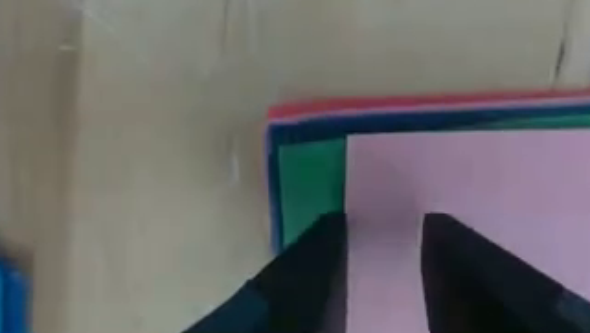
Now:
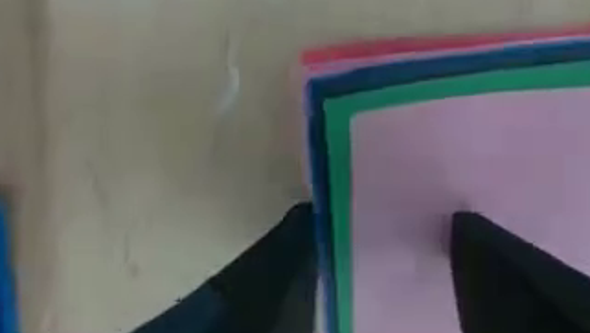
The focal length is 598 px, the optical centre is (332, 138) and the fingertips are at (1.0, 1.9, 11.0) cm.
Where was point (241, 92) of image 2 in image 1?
[240, 180]
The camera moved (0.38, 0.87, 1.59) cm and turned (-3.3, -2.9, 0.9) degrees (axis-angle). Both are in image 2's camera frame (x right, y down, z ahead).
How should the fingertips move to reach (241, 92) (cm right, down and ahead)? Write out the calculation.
Match in image 1: (240, 180)
Lens distortion: small
With the camera's turn undone = (240, 180) rotated by (3.3, 2.9, -0.9) degrees = (271, 147)
Disparity in y = 147 − 92 = 55 px
Pixels from centre = 147 − 138 = 9 px
Depth = (focal length × move down − pixels from centre × move ahead) ÷ disparity = (598 × 0.87 − 9 × 1.59) ÷ 55 = (520.26 − 14.31) ÷ 55 = 505.95 ÷ 55 = 9.2 cm
Right of the camera = (x − centre x) × depth ÷ focal length = (241 − 332) × 9.2 ÷ 598 = -1.4 cm
Down from the camera = (y − centre y) × depth ÷ focal length = (92 − 138) × 9.2 ÷ 598 = -0.7 cm
Offset = (right, down, depth) − fingertips = (-1.4, -0.7, 9.2) − (1.0, 1.9, 11.0) = (-2.4, -2.6, -1.8) cm
Would the fingertips close on that exact spot? no
